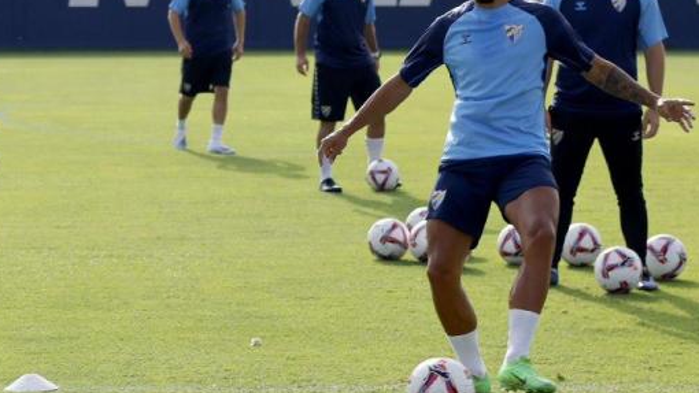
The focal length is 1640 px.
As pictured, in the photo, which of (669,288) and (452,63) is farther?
(669,288)

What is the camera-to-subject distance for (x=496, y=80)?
784 cm

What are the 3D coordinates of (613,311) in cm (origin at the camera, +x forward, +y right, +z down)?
(992, 160, 70)

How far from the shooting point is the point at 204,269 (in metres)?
11.4

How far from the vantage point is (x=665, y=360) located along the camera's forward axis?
849 centimetres

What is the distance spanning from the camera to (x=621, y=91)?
786 centimetres

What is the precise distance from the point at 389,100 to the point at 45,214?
22.2ft

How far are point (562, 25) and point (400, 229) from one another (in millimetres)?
4021

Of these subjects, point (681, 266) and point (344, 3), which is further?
point (344, 3)

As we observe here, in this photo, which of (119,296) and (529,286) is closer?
(529,286)

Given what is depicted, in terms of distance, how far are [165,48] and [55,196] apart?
23.4 meters

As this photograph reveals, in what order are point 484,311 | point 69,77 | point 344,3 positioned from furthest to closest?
point 69,77 → point 344,3 → point 484,311

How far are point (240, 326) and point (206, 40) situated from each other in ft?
34.0

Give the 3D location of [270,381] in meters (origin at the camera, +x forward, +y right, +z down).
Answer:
(8.00, -0.38, 0.90)

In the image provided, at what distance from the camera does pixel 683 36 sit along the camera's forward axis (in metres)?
38.0

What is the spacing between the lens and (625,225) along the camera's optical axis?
10732mm

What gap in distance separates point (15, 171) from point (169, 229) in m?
4.24

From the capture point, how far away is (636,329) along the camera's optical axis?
368 inches

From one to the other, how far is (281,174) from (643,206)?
21.9ft

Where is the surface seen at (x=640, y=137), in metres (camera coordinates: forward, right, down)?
(10.61, 1.88, -0.38)

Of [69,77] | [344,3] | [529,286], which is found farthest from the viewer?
[69,77]

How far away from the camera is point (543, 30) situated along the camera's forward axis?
309 inches

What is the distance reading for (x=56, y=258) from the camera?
1182 cm
